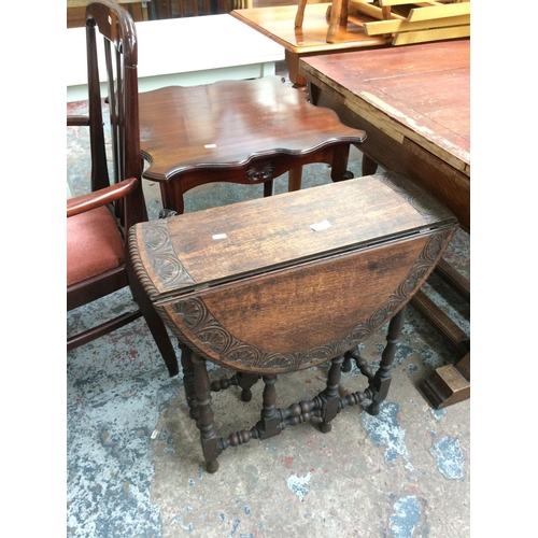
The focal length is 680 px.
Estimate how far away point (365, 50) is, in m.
2.395
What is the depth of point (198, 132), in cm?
203.5
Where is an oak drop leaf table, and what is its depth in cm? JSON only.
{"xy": [289, 289], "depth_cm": 156.9}
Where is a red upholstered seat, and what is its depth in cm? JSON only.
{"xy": [93, 244], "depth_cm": 188.5}
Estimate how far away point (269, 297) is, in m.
1.559
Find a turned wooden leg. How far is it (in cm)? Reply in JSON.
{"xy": [206, 414], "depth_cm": 177.3}
